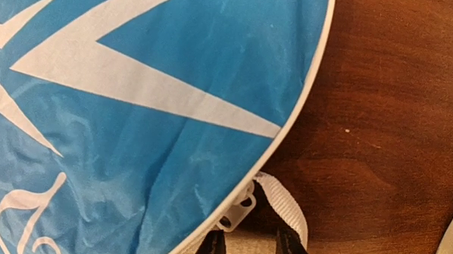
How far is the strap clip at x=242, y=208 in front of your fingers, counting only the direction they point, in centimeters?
1.3 cm ahead.
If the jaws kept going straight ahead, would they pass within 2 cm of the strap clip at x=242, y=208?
Yes
